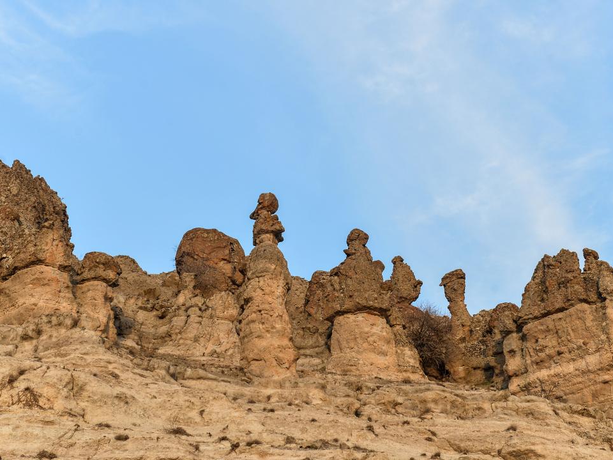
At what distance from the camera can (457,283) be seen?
4569cm

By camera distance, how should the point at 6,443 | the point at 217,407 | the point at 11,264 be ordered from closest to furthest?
the point at 6,443 → the point at 217,407 → the point at 11,264

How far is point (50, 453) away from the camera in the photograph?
60.1ft

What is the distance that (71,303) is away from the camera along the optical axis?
28.9 meters

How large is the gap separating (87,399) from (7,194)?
1381cm

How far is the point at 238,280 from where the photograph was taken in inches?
1730

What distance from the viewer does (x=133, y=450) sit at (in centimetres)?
1887

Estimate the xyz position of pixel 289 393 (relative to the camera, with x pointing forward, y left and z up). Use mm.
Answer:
(26390, 507, -4909)

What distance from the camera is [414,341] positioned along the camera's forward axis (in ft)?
133

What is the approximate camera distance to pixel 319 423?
77.3 ft

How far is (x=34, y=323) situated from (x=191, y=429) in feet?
23.7

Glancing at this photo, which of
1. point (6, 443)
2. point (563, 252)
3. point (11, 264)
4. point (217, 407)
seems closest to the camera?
point (6, 443)

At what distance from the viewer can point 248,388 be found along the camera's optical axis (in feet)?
86.5

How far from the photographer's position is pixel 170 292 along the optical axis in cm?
3834

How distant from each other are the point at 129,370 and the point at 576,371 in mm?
16605

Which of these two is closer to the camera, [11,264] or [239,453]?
[239,453]

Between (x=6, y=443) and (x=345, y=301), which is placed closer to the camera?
(x=6, y=443)

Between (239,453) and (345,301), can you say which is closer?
(239,453)

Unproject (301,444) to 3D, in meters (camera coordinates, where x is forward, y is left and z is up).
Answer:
(21.23, 0.12, -5.18)

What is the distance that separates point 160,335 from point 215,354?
8.30 feet

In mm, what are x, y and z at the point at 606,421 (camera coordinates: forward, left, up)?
(27241, -9272, -5915)

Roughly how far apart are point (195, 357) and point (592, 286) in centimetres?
1514

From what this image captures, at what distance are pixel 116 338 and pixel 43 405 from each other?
989 centimetres
